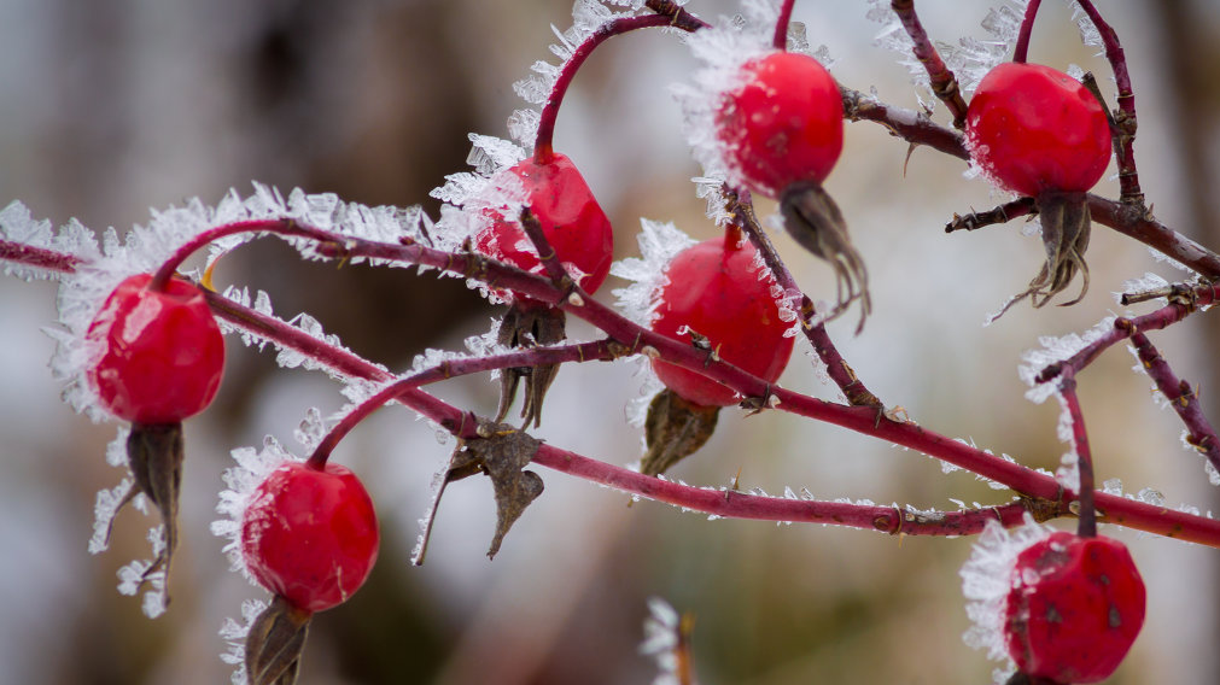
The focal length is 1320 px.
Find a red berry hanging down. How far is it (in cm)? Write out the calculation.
Position in the image: (157, 387)
Endpoints: (151, 277), (162, 604)
Size in pixels = sqrt((162 - 151)**2 + (604 - 277)**2) = 327 px
Physical size ~ 2.7 cm
Depth = focal length * physical size / size in pixels = 1320 * 2.7 / 327 = 10.9 cm
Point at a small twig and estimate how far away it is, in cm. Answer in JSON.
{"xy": [1204, 433], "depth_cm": 13.2}
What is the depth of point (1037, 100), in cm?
11.8
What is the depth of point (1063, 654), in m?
0.112
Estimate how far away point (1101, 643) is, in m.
0.112
